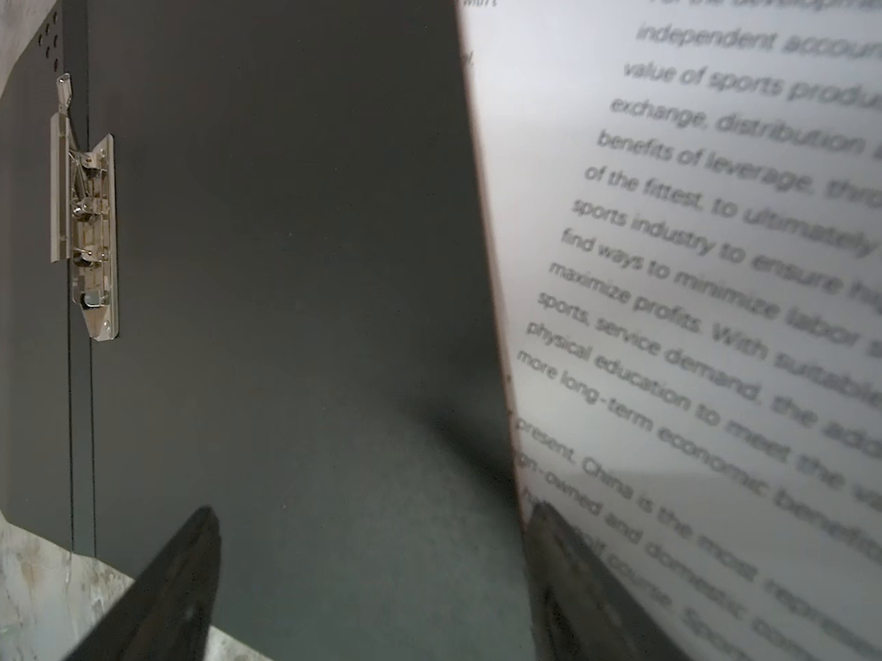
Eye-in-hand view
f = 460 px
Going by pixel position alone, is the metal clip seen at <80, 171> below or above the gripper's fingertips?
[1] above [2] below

1

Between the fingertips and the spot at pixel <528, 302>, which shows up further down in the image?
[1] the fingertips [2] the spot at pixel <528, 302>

1

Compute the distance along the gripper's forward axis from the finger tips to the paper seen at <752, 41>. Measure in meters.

0.021 m.

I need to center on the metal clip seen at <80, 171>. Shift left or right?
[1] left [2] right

1

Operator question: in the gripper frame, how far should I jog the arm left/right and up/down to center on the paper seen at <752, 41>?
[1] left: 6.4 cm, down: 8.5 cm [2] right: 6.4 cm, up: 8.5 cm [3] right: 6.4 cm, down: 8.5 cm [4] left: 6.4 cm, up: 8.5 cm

2

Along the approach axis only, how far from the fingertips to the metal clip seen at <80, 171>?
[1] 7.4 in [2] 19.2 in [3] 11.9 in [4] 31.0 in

1

